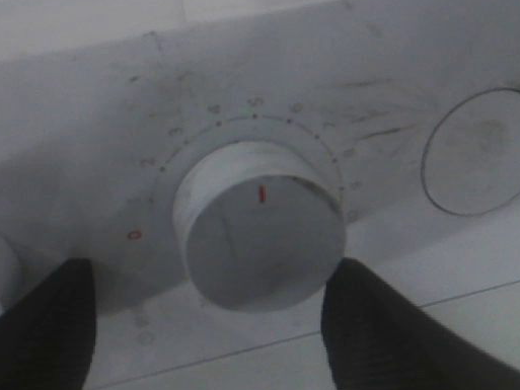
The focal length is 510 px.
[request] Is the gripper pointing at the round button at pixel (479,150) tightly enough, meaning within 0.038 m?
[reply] no
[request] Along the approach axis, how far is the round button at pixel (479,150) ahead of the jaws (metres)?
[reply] 0.020
